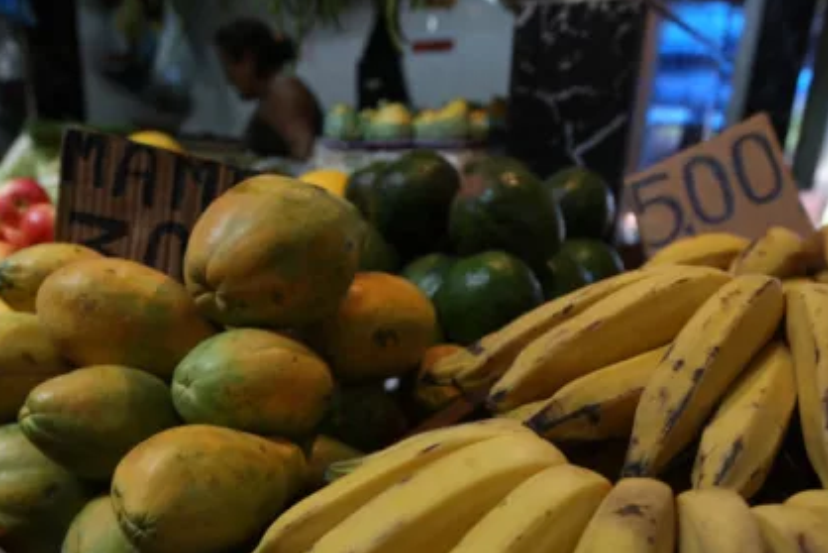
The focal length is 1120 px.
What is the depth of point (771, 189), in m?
1.34
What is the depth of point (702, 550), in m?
0.69
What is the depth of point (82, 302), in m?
0.95
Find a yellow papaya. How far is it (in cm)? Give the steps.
Location: (203, 490)
Endpoints: (115, 510), (304, 468)
Apparent size = √((304 − 115)² + (510 − 468)²) = 194 px
Real size ≈ 14.9 cm
Depth = focal length × real size / apparent size = 1120 × 14.9 / 194 = 86.0 cm
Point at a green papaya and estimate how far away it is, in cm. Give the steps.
Location: (96, 417)
Endpoints: (22, 431), (171, 401)
Apparent size = √((171 − 22)² + (431 − 401)²) = 152 px
Real size ≈ 12.3 cm
Depth = focal length × real size / apparent size = 1120 × 12.3 / 152 = 90.6 cm
